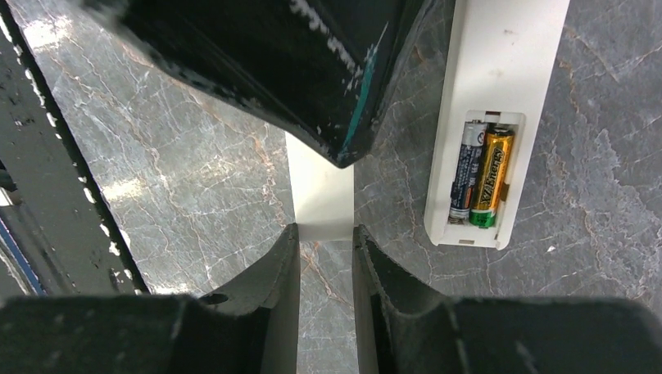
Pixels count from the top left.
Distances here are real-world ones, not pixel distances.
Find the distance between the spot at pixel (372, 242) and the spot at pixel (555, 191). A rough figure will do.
roughly 105 millimetres
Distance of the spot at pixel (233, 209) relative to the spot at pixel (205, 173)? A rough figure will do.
roughly 23 millimetres
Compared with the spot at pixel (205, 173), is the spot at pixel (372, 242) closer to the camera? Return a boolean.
true
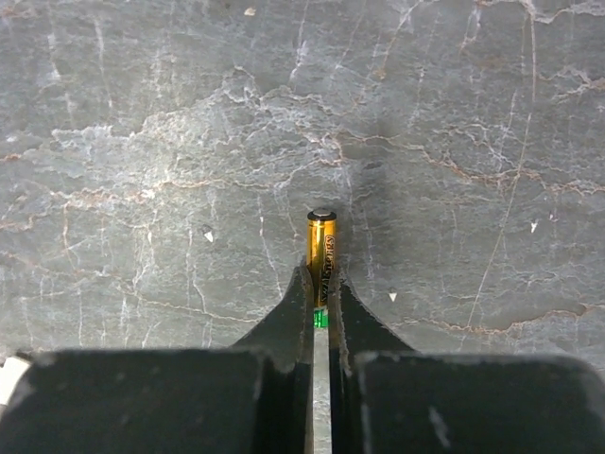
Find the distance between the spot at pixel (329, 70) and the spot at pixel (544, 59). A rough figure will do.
roughly 69 millimetres
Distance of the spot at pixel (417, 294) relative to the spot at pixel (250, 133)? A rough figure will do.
roughly 85 millimetres
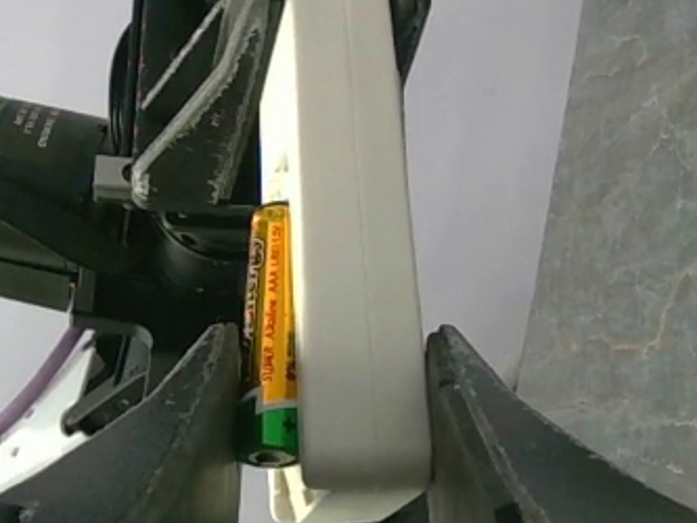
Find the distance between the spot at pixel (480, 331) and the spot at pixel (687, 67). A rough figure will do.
roughly 329 millimetres
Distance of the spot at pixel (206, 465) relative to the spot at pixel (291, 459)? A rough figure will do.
roughly 36 millimetres
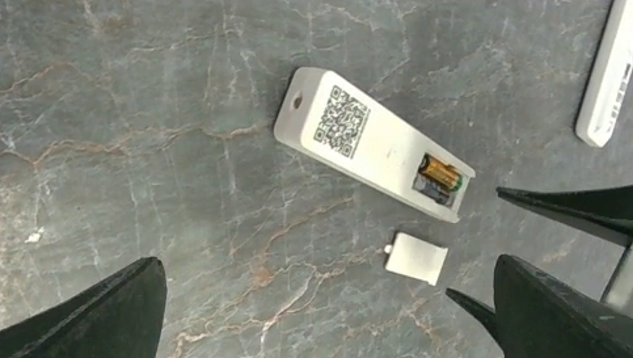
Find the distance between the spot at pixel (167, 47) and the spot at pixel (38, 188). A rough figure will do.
roughly 66 millimetres
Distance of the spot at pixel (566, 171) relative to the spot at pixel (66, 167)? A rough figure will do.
roughly 435 millimetres
